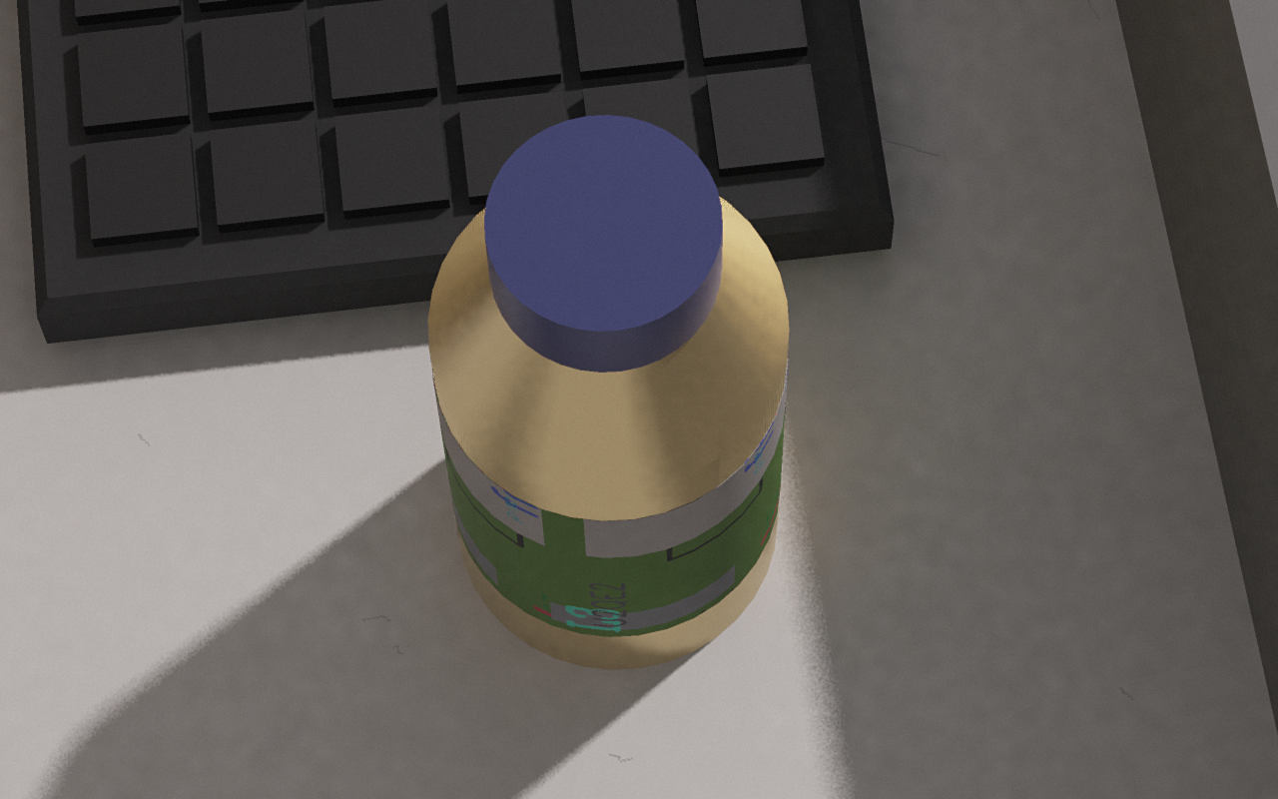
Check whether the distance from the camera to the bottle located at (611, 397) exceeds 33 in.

No

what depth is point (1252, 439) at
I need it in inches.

~22 in

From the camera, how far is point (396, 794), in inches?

~22 in

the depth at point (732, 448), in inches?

~20 in

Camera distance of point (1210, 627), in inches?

~23 in

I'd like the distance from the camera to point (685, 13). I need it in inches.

~24 in

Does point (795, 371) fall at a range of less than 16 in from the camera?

No

